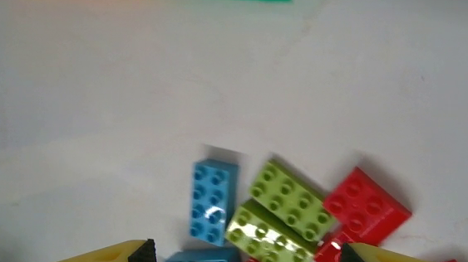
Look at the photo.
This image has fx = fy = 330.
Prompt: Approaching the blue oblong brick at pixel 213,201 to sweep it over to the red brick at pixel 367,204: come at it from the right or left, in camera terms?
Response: Left

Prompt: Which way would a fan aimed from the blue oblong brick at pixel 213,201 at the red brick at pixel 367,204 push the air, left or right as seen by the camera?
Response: Right

